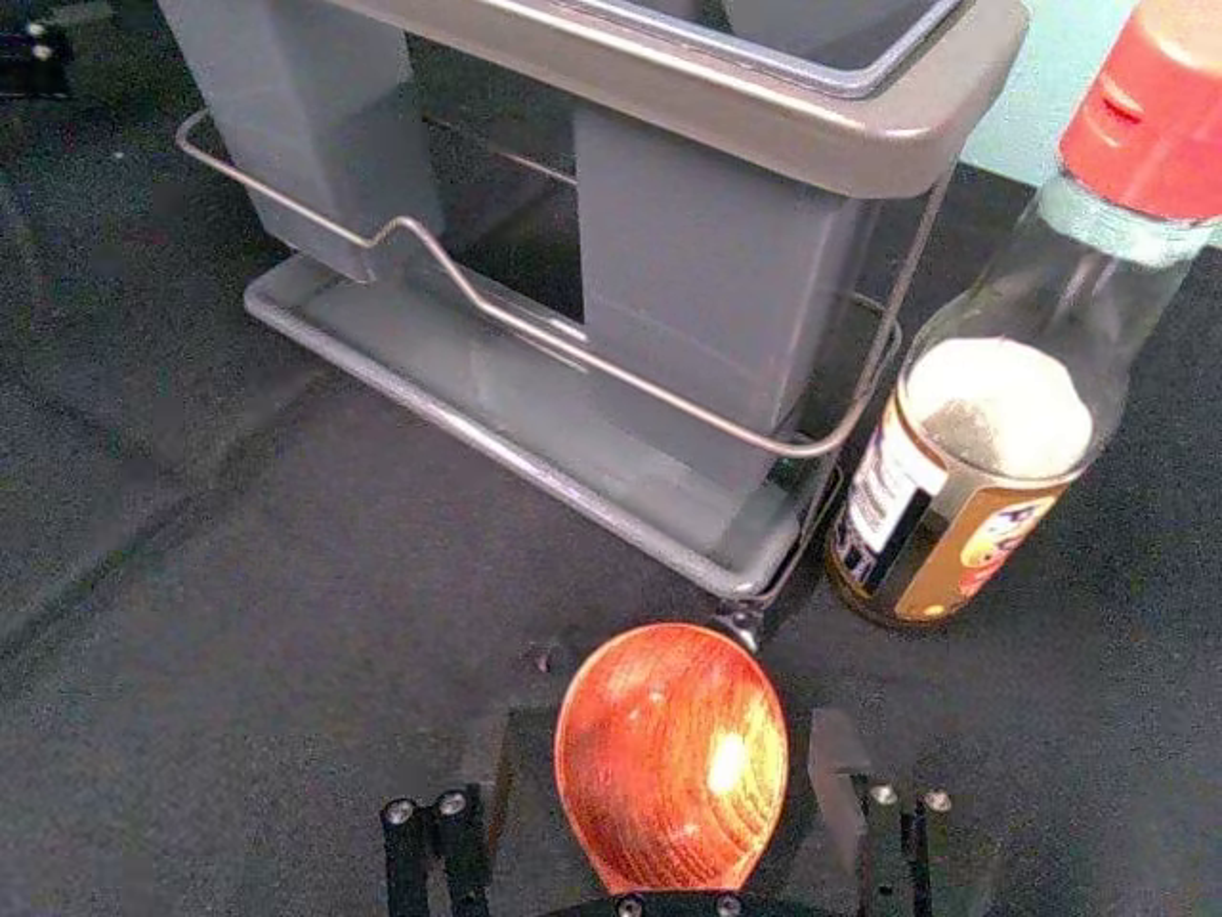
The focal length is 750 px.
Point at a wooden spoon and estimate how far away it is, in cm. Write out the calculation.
Location: (669, 744)
Endpoints: (553, 775), (787, 738)
Apparent size = √((787 - 553)² + (775 - 738)²) = 237 px
True size ≈ 6.0 cm
Depth = focal length · true size / apparent size = 750 · 6.0 / 237 = 19.0 cm
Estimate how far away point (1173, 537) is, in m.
0.25
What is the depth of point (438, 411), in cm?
25.9
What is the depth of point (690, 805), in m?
0.19
